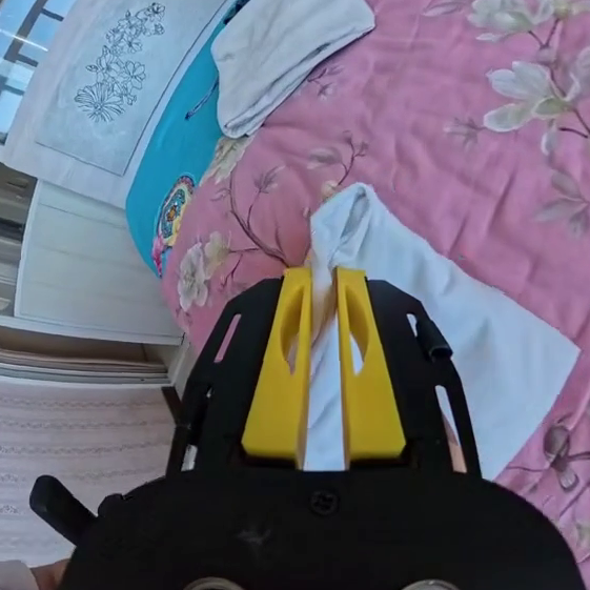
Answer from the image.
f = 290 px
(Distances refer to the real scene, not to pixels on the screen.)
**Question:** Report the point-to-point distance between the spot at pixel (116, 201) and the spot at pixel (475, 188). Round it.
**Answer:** They're about 102 cm apart.

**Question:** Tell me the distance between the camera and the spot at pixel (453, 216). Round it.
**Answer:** The depth is 22 cm.

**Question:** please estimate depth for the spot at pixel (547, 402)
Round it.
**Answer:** Roughly 15 cm.

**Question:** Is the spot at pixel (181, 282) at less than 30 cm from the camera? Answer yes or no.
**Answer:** no

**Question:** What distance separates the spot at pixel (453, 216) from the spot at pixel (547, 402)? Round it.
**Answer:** roughly 16 cm

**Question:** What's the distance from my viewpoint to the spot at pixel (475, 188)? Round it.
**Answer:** Its depth is about 20 cm.

